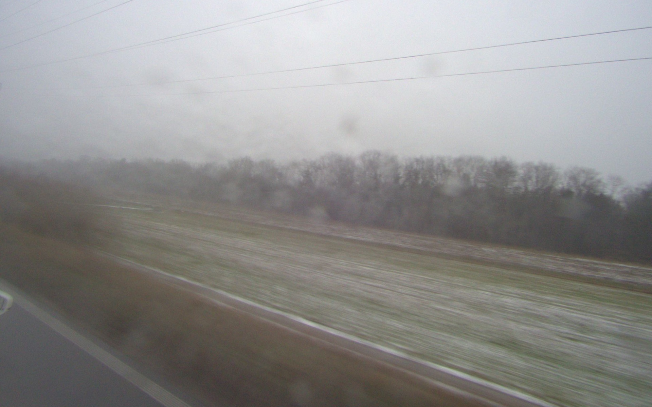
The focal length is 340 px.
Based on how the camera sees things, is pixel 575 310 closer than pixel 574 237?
Yes

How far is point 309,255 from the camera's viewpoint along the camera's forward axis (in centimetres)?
3383

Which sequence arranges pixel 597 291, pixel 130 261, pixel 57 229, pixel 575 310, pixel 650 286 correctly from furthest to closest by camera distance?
pixel 650 286 > pixel 597 291 > pixel 575 310 > pixel 130 261 > pixel 57 229

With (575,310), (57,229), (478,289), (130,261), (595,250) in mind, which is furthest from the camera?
(595,250)

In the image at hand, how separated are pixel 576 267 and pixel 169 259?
56.4 metres

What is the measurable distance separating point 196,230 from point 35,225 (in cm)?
3213

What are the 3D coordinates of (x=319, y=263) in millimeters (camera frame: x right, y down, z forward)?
(-710, 4419, 30224)

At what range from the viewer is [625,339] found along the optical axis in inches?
704

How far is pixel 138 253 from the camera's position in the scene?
24443 millimetres

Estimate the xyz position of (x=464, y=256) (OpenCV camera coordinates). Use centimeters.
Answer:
(1985, 621, 4867)

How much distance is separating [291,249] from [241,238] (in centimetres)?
782

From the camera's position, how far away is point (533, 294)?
2698 centimetres

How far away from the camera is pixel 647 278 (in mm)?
48636

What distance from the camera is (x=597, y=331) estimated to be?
1855cm

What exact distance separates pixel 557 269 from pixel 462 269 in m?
20.2

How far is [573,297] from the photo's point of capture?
90.5ft

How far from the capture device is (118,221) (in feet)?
41.8

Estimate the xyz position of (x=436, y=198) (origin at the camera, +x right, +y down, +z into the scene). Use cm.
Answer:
(49, -6, 150)

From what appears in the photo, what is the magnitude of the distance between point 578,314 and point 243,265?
23.1 meters

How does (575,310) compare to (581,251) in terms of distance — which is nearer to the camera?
(575,310)

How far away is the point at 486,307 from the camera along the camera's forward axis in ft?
69.8

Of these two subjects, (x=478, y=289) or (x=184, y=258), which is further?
(x=478, y=289)

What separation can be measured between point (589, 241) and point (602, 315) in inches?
2693
